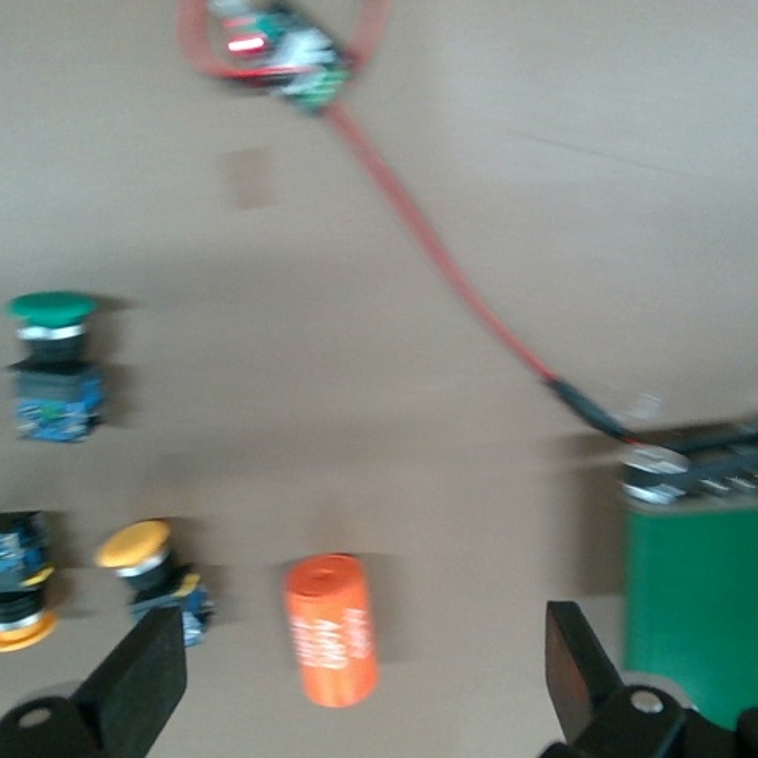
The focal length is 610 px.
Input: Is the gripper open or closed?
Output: Open
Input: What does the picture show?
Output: A gripper's black jaws are over a beige surface with an orange cylinder, green and yellow push buttons, a green box-like object and a red cable running to a small circuit board.
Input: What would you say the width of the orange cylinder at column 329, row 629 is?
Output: Maybe 50 mm.
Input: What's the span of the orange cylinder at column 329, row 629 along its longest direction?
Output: Maybe 92 mm.
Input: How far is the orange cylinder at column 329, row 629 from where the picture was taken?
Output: I'd estimate 355 mm.
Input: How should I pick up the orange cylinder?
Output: Grip it gently around its sides.
